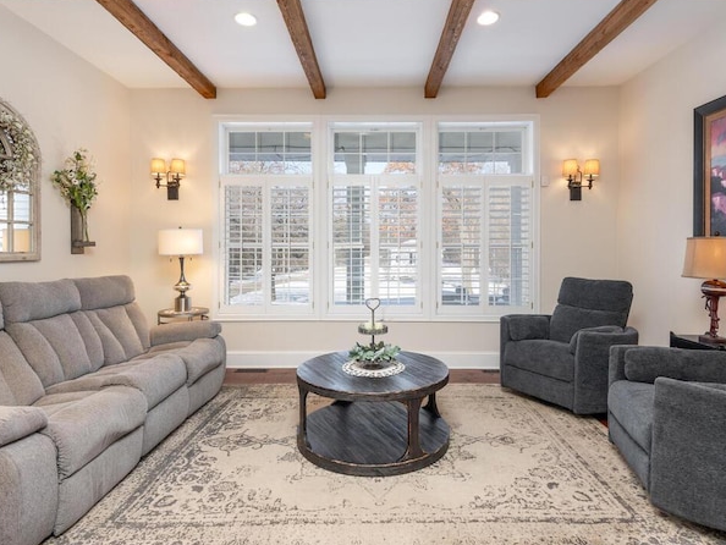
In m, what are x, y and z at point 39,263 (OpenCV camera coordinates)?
(-2.48, -0.07, 3.46)

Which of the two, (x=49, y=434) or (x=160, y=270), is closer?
(x=49, y=434)

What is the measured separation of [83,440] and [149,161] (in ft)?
11.3

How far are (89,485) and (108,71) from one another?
3.79m

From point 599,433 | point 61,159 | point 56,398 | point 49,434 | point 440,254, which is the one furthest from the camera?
point 440,254

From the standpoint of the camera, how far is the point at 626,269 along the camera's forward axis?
4468mm

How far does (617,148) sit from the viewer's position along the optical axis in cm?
460

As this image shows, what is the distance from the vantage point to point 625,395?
253 centimetres

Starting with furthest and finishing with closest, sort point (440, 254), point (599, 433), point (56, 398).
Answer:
1. point (440, 254)
2. point (599, 433)
3. point (56, 398)

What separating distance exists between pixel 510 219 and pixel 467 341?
138 centimetres

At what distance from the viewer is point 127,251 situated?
15.6ft

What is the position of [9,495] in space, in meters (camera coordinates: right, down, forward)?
(-1.39, 0.88, 1.76)

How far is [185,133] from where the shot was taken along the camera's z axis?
4730 mm

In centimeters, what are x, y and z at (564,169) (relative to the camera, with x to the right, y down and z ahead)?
(208, -107, 453)

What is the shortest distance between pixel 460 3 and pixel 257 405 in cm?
332

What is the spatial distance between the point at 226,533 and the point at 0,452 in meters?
0.97

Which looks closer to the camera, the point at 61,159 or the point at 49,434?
the point at 49,434

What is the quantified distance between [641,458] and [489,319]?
8.20 feet

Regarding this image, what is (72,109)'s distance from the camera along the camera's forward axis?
12.6ft

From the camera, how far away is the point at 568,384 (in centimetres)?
336

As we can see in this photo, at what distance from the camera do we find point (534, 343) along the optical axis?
146 inches

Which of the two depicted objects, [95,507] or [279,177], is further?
[279,177]

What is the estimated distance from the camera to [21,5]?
3117mm
